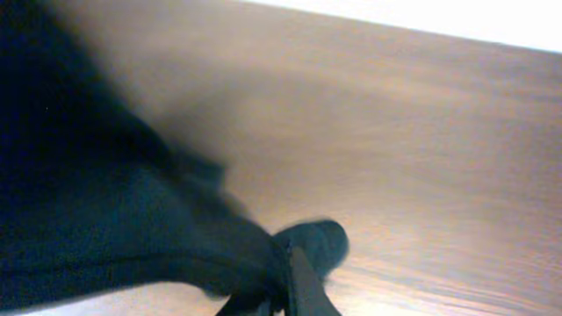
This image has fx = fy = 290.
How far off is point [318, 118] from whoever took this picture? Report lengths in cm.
Approximately 41.1 cm
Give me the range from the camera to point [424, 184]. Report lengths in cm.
Approximately 38.0 cm
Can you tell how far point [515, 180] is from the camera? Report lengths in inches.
Approximately 15.2 in
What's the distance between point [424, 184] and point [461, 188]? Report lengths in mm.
Approximately 50 mm
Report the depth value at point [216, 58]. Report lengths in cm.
Approximately 44.2 cm
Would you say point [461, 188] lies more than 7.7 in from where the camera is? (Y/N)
Y
